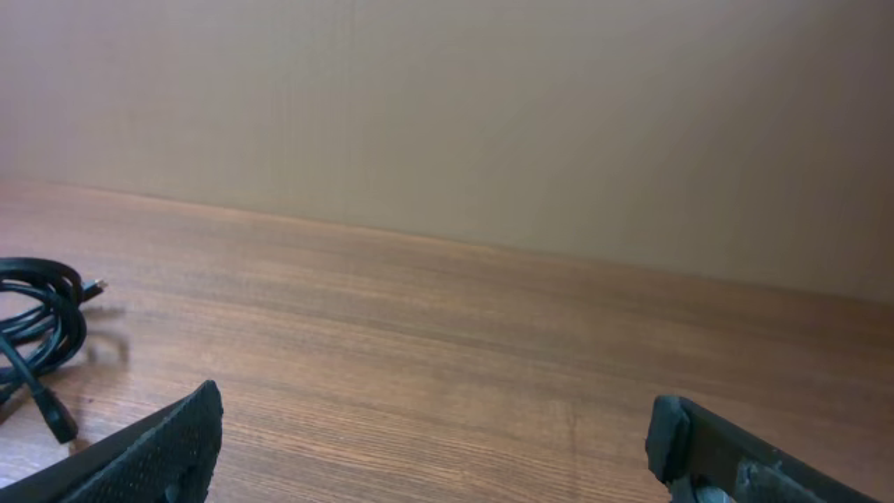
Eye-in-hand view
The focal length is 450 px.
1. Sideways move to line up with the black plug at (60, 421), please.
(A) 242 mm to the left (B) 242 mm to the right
A
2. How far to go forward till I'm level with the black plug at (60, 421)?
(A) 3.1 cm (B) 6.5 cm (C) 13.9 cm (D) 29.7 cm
C
